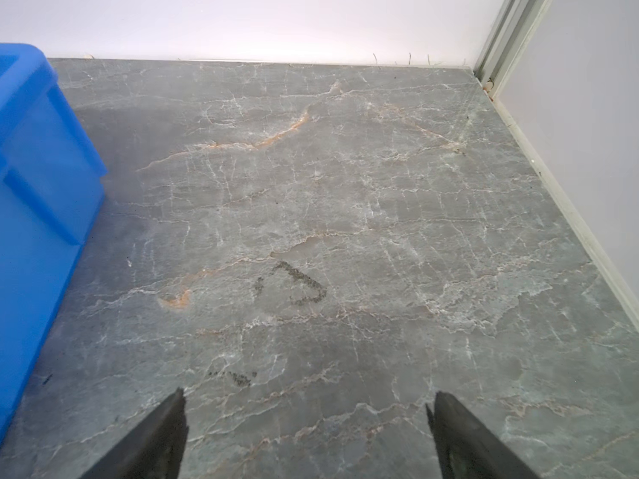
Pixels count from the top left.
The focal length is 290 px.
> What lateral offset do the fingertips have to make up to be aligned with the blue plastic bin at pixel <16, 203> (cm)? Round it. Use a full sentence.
Centering the tool tip on the blue plastic bin at pixel <16, 203> calls for a sideways translation of 15 cm to the left.
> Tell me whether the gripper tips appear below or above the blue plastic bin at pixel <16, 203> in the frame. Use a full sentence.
The gripper tips appear below the blue plastic bin at pixel <16, 203> in the frame.
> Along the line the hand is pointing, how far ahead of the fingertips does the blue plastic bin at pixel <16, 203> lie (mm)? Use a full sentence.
Moving straight along its axis, the tool tip reaches the level of the blue plastic bin at pixel <16, 203> after 82 mm.
